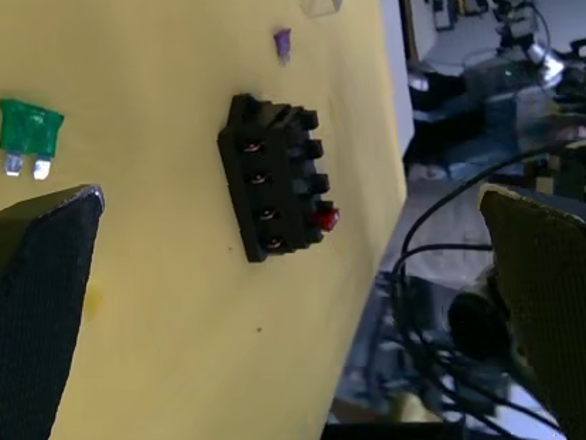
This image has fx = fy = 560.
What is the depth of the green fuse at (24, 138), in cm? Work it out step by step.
Real size ≈ 1.5 cm
Edge pixels: (0, 136), (57, 142)
Apparent size = √((57 - 0)² + (142 - 136)²) = 57 px
Distance from the camera = focal length × real size / apparent size = 560 × 1.5 / 57 = 14.7 cm
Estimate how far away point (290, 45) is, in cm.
33.0
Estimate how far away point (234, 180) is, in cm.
24.3
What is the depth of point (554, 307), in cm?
8.0
